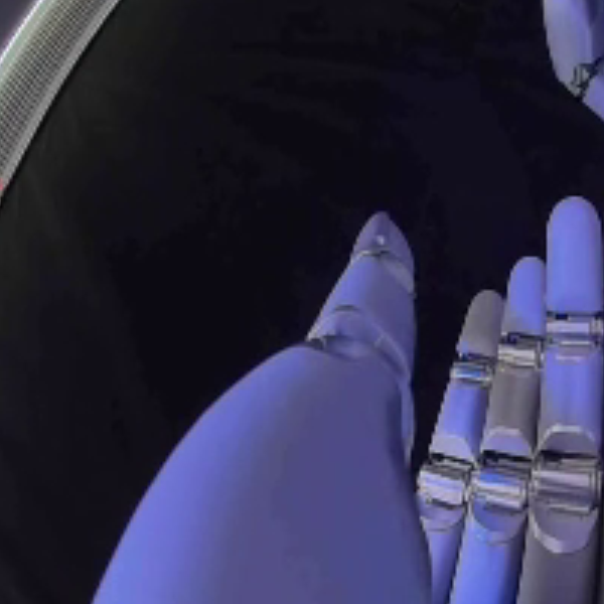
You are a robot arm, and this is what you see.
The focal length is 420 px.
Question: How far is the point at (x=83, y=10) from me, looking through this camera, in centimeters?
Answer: 124.8 cm.

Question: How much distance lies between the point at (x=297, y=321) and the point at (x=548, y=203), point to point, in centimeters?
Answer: 42.5 cm.

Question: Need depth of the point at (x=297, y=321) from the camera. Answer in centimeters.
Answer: 63.4 cm.

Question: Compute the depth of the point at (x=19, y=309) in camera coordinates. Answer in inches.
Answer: 35.0 in.

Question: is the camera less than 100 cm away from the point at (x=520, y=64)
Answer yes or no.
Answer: Yes.

